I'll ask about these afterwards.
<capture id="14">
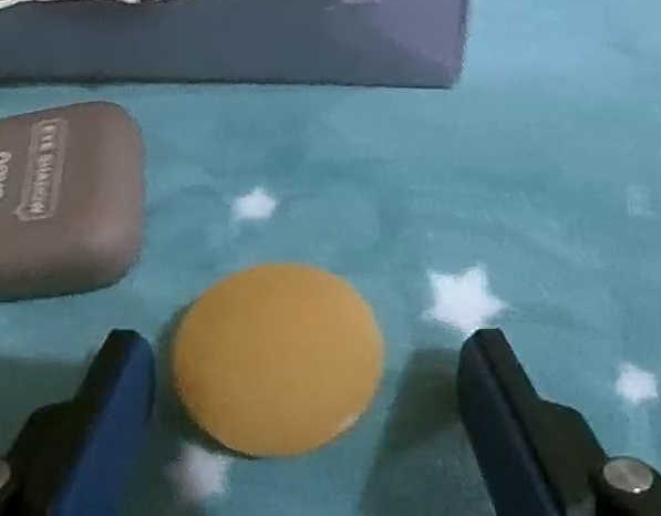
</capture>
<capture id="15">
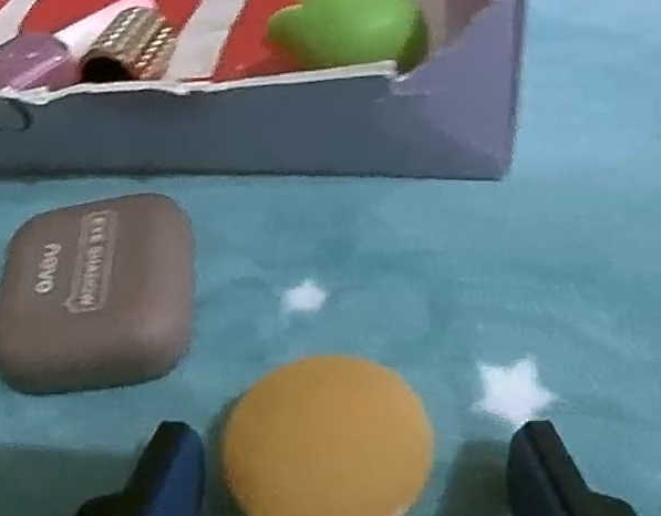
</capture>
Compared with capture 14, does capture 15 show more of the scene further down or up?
up
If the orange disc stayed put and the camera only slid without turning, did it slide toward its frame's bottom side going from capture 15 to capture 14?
yes
